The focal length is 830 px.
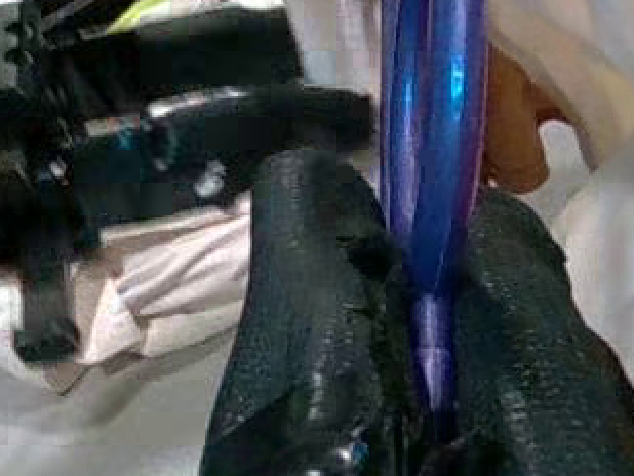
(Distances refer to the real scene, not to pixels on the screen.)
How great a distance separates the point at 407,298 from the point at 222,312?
336 millimetres

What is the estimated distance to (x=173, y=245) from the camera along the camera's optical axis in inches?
16.08

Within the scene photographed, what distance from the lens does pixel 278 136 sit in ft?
0.587

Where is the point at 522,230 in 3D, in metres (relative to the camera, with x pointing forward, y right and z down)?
(0.082, 0.020, -0.001)

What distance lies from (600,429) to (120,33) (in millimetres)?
180

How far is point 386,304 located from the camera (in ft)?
0.227

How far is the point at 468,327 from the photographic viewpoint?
0.070m

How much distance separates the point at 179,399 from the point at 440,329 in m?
0.310

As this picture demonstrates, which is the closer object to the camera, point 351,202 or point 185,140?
point 351,202

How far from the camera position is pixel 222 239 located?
404 mm

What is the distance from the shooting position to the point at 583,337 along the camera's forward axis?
69 millimetres

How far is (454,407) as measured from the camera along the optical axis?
0.068m

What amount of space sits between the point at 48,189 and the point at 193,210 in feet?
0.106

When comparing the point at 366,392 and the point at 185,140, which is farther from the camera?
the point at 185,140

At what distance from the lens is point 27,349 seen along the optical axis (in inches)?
7.46

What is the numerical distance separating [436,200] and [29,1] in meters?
0.164

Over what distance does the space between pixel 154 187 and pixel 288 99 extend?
3.6 cm

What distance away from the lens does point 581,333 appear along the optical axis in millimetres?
70

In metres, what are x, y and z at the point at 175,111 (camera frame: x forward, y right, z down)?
(0.176, -0.030, -0.027)

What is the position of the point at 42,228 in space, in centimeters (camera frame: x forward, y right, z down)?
(19.3, -6.3, -0.2)
